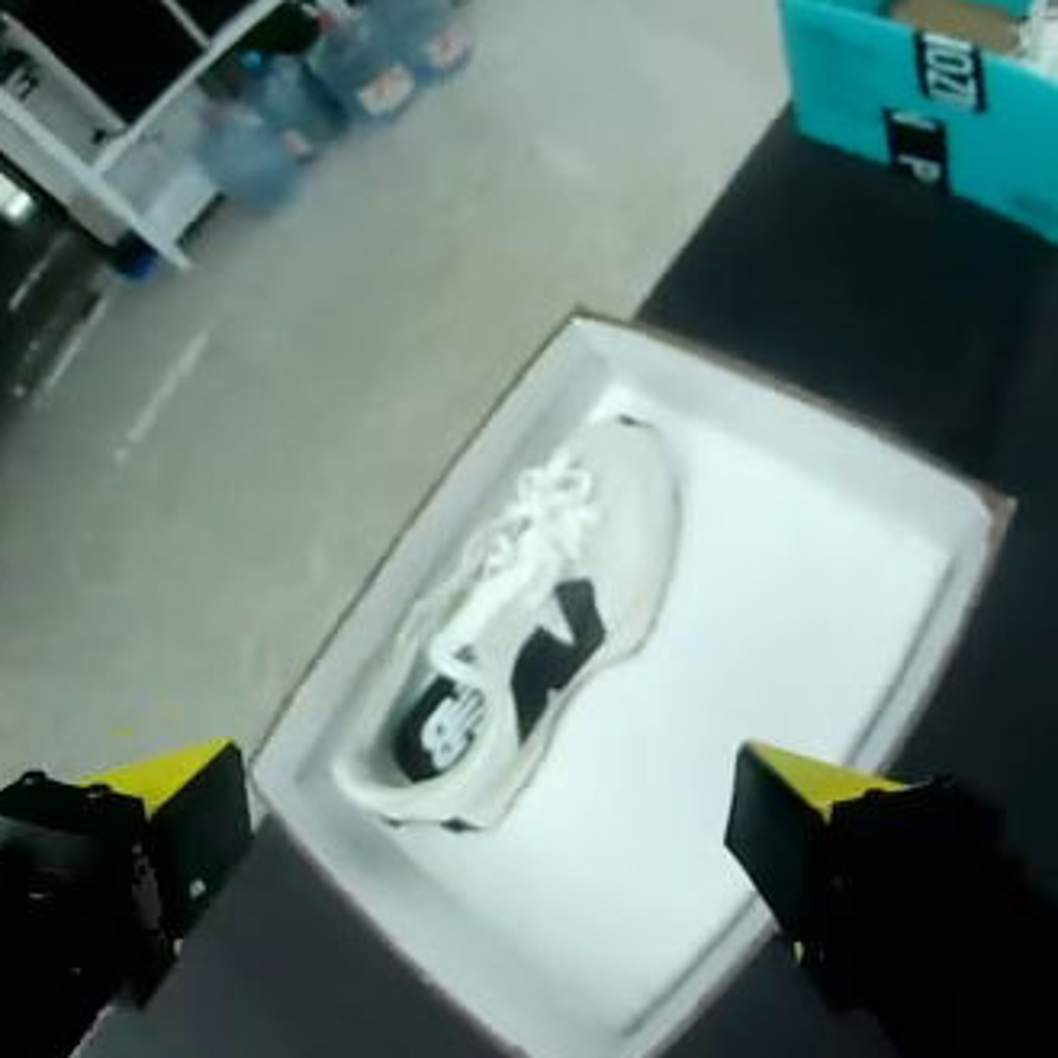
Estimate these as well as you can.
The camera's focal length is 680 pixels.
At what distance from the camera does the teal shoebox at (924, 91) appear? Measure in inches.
15.0 inches.
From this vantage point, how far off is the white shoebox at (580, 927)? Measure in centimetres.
Depth: 36.3 centimetres.
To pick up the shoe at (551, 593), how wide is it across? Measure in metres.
Probably around 0.100 metres.
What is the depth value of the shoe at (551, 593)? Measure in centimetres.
About 38.0 centimetres.
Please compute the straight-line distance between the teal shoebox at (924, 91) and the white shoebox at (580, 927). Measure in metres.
About 0.652 metres.
